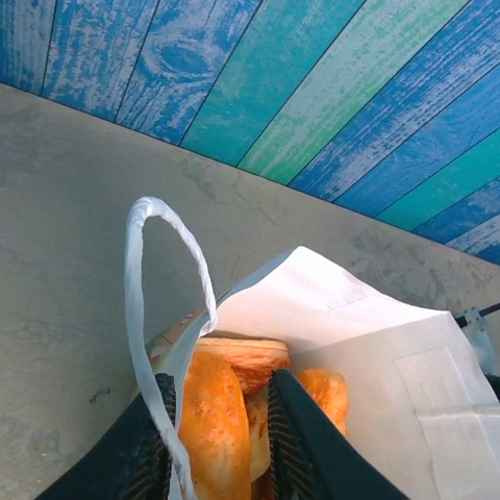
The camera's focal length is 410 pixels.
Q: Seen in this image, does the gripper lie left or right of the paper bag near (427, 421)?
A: left
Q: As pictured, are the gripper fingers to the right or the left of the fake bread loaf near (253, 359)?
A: left
